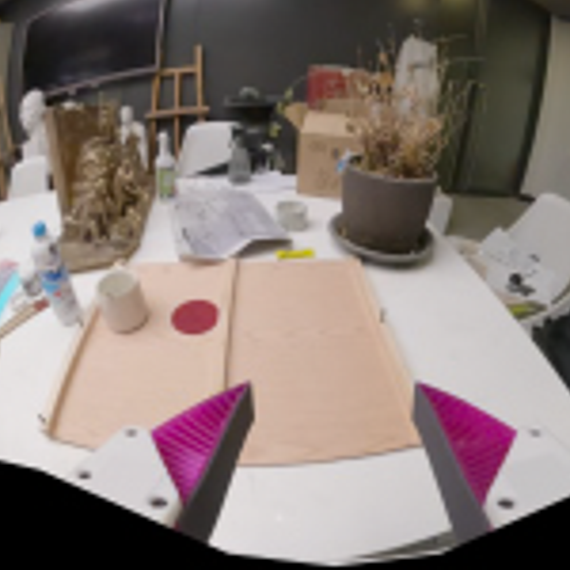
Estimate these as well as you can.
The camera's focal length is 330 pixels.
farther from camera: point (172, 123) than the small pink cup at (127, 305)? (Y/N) Y
